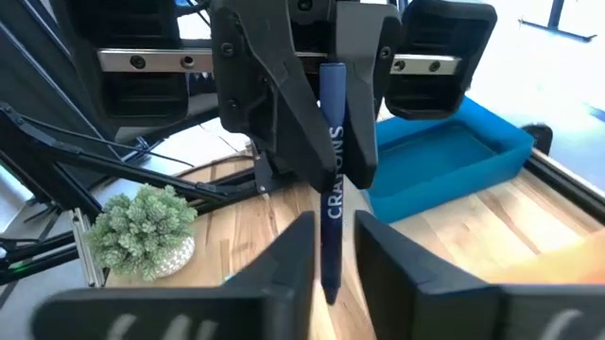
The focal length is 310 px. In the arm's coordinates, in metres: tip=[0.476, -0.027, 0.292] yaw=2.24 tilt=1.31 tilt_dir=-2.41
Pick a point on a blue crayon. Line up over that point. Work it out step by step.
Blue crayon: at (333, 189)
Spot straight below the gripper: (338, 223)
Gap right in the picture ~ 0.002 m
Gap up in the picture ~ -0.001 m
Picture right, in the arm's axes = (cos(yaw), sin(yaw)) = (cos(2.24), sin(2.24)) = (-0.620, 0.784)
Picture up, in the arm's axes = (-sin(yaw), cos(yaw)) = (-0.784, -0.620)
Move = gap right * picture right + gap up * picture up = 0.002 * (-0.620, 0.784) + (-0.001) * (-0.784, -0.620) = (0.000, 0.002) m
Goal = tip + move = (0.476, -0.027) + (0.000, 0.002) = (0.476, -0.025) m
Length of the move = sqrt(0.000**2 + 0.002**2) = 0.002 m
Lined up already (within 0.02 m)? 0.002 < 0.02, so yes
